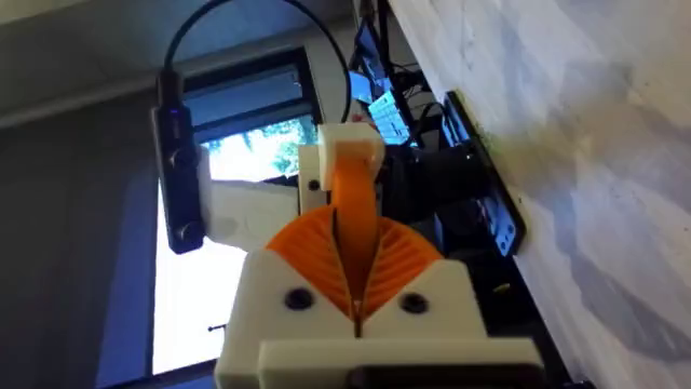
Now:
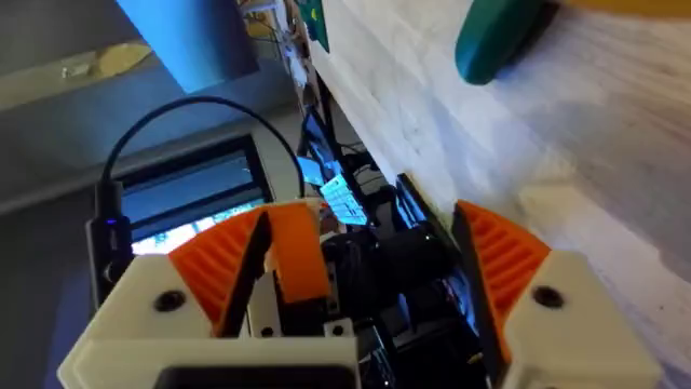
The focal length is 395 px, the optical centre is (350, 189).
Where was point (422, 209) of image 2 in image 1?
[467, 128]
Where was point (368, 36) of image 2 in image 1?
out of view
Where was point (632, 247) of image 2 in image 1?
[669, 167]
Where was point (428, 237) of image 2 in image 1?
[469, 156]
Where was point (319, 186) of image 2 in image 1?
[367, 104]
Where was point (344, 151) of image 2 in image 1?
[397, 70]
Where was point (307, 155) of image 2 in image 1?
[358, 69]
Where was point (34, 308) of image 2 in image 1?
[105, 194]
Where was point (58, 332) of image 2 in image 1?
[126, 217]
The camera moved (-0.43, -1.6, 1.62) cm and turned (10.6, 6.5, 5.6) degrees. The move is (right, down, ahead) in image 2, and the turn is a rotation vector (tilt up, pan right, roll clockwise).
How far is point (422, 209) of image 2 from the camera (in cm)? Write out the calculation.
In image 1: (467, 128)
Lens distortion: small
Corrected for the turn = (467, 128) rotated by (-10.6, -6.5, -5.6) degrees = (416, 194)
Disparity in y = 194 - 209 = -15 px
Pixels from centre = 194 - 189 = 5 px
Depth = (focal length * move down - pixels from centre * move ahead) / disparity = (395 * (-1.6) - 5 * 1.62) / (-15) = (-632 - 8.1) / (-15) = -640.1 / (-15) = 42.7 cm
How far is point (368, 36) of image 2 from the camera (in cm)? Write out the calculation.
In image 1: out of view, so can't triangulate
Estimated depth: about 43.0 cm
